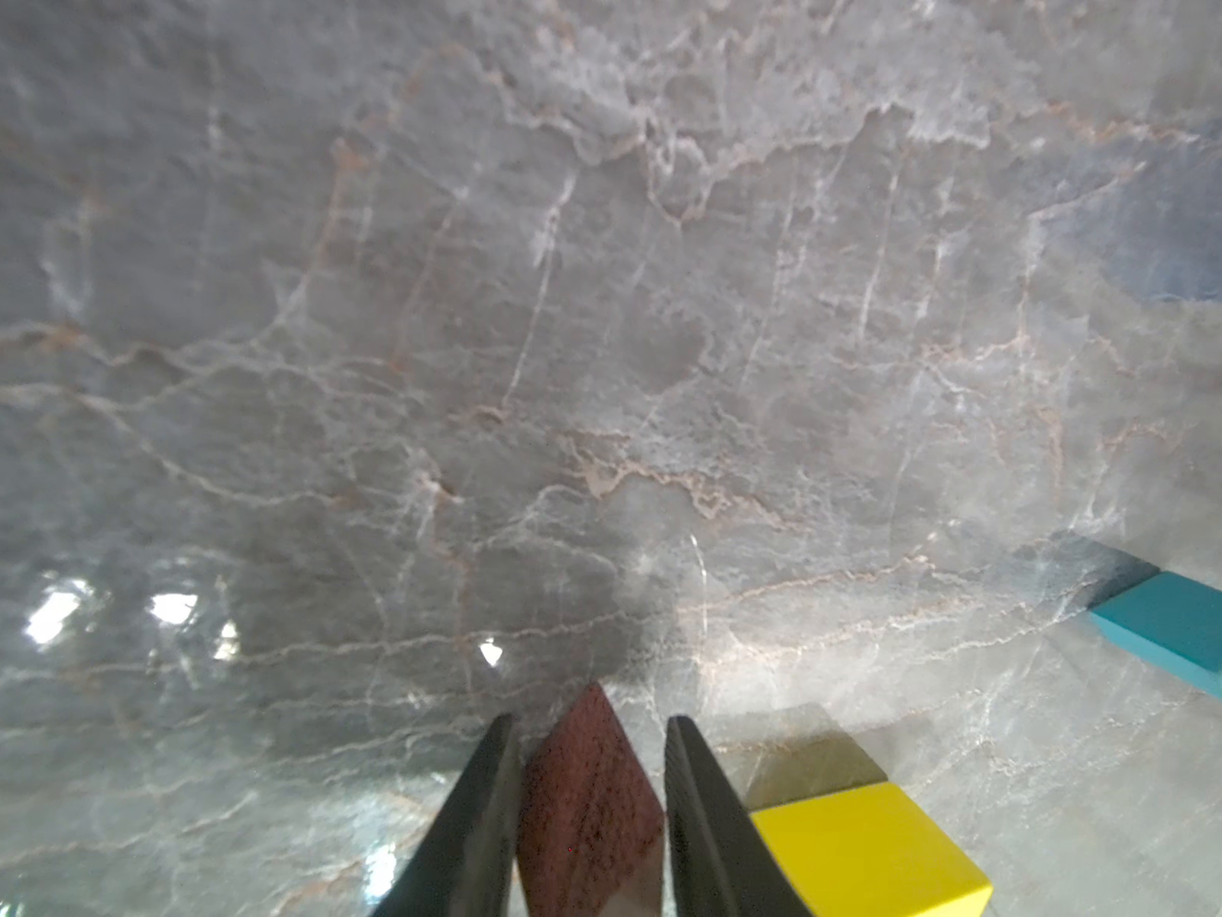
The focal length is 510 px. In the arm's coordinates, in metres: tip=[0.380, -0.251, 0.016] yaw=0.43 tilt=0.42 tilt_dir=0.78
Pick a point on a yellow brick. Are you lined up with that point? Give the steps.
Yellow brick: at (868, 857)
Spot straight below the gripper: (583, 745)
Error right in the image ≈ 0.065 m
Error up in the image ≈ -0.043 m
Image right, in the arm's axes = (cos(yaw), sin(yaw)) = (cos(0.43), sin(0.43)) = (0.909, 0.417)
Image up, in the arm's axes = (-sin(yaw), cos(yaw)) = (-0.417, 0.909)
Move = error right × image right + error up × image up = 0.065 × (0.909, 0.417) + (-0.043) × (-0.417, 0.909) = (0.077, -0.012) m
New position = tip + move = (0.380, -0.251) + (0.077, -0.012) = (0.457, -0.263) m
Length of the move = √(0.077² + (-0.012)²) = 0.078 m
Lined up (within 0.02 m)? 0.078 ≥ 0.02, so no
